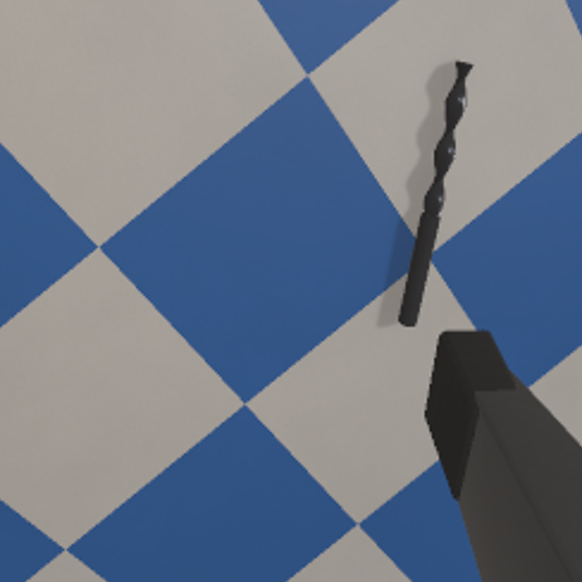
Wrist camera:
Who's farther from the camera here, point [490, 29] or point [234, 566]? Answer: Point [234, 566].
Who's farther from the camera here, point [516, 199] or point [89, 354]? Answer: Point [516, 199].
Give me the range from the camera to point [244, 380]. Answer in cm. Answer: 19.0 centimetres.
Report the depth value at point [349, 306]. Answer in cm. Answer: 19.3 centimetres.
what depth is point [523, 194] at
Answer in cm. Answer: 19.8 centimetres.
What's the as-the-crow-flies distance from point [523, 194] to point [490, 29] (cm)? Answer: 4.3 centimetres.
